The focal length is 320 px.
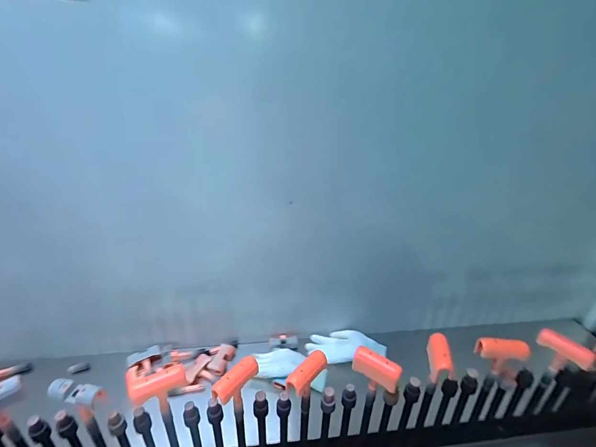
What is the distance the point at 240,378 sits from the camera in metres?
0.487

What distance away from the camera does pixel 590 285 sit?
2.767 feet

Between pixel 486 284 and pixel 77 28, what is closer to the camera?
pixel 77 28

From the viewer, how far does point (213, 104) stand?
75.6cm

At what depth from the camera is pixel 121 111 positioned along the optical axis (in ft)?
2.430

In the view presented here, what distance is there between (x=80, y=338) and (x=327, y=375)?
64.6 cm

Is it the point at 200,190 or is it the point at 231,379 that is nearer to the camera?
the point at 231,379

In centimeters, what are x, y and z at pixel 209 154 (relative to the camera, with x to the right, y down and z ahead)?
(-22.3, -17.4, 79.7)

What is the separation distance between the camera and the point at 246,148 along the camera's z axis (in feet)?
2.591

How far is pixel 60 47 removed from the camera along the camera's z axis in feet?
2.156

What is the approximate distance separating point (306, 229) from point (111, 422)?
1.830 feet

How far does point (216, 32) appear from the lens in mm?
689

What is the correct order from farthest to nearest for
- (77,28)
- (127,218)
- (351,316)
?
(351,316), (127,218), (77,28)

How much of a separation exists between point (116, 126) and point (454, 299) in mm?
983

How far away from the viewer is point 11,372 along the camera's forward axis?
2.492 feet

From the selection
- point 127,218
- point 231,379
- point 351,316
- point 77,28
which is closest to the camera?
point 231,379

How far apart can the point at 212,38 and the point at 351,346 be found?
2.615 feet

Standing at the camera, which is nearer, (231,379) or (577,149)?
(231,379)

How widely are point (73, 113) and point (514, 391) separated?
3.619 feet

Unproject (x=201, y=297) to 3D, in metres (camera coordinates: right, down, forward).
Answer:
(-0.257, 0.197, 0.839)

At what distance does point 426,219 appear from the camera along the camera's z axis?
0.790 m

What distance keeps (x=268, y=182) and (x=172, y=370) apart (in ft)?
1.575

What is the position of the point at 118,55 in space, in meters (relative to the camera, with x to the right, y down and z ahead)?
(-0.392, -0.367, 0.689)
